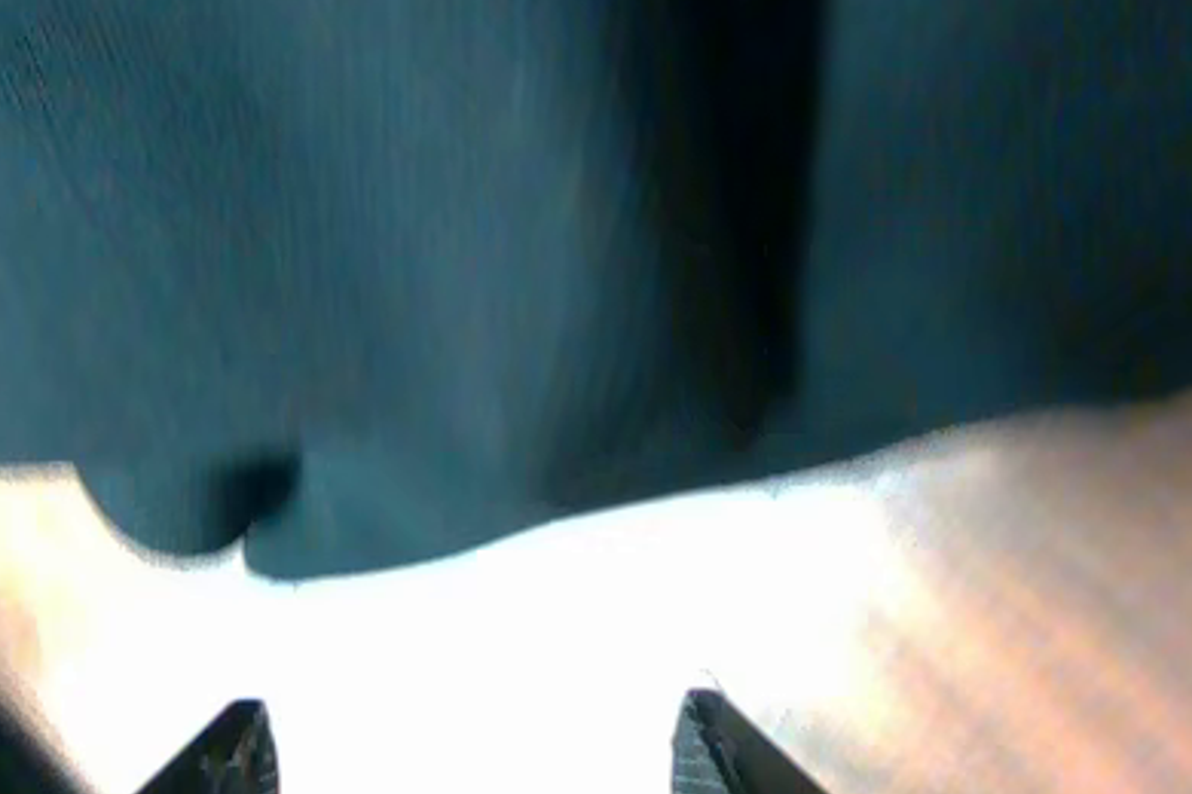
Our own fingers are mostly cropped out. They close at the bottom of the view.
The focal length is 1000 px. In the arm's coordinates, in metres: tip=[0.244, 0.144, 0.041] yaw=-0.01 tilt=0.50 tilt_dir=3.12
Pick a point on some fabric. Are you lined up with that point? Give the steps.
Fabric: at (270, 291)
Where the gripper would land: (661, 512)
Error right in the image ≈ -0.038 m
Error up in the image ≈ 0.036 m
Image right, in the arm's axes = (cos(yaw), sin(yaw)) = (cos(-0.01), sin(-0.01)) = (1.000, -0.010)
Image up, in the arm's axes = (-sin(yaw), cos(yaw)) = (0.010, 1.000)
Move = error right × image right + error up × image up = -0.038 × (1.000, -0.010) + 0.036 × (0.010, 1.000) = (-0.038, 0.036) m
Goal = tip + move = (0.244, 0.144) + (-0.038, 0.036) = (0.206, 0.180) m
Length of the move = √((-0.038)² + 0.036²) = 0.052 m
Lined up (within 0.02 m)? 0.052 ≥ 0.02, so no
